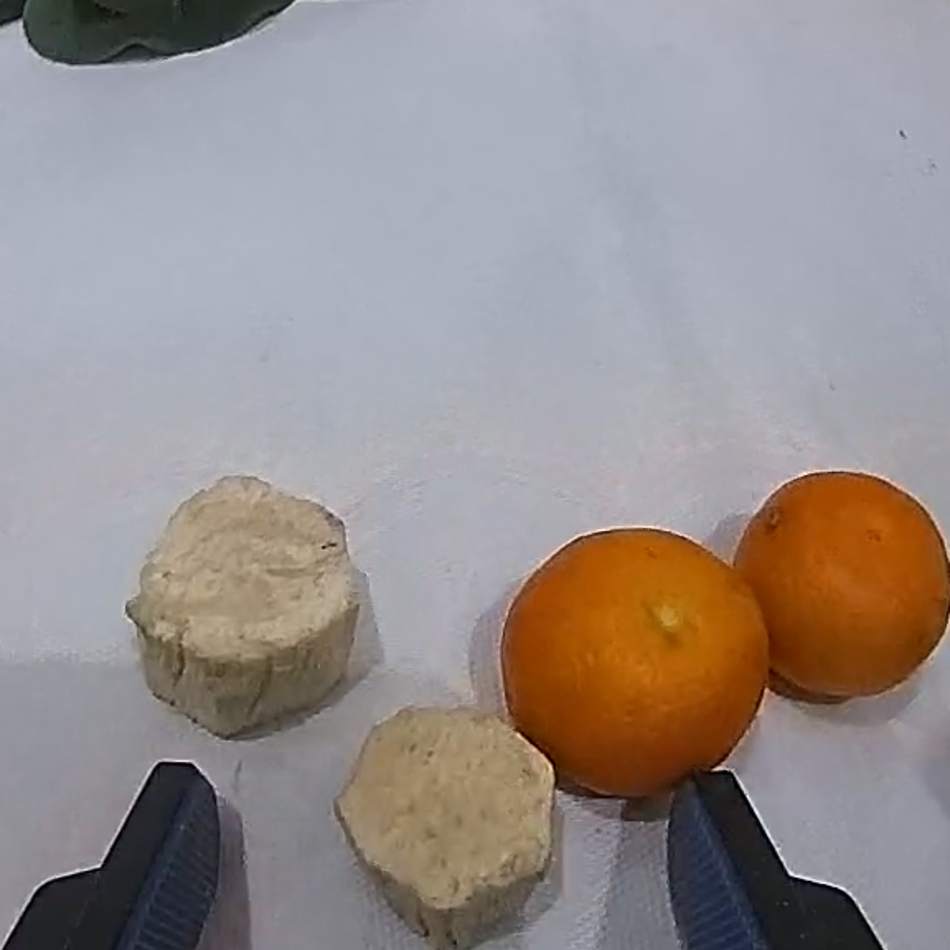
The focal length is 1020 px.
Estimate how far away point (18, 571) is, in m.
0.144
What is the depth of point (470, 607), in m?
0.146
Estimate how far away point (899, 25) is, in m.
0.280
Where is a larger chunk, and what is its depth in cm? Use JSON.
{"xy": [246, 601], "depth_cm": 12.4}
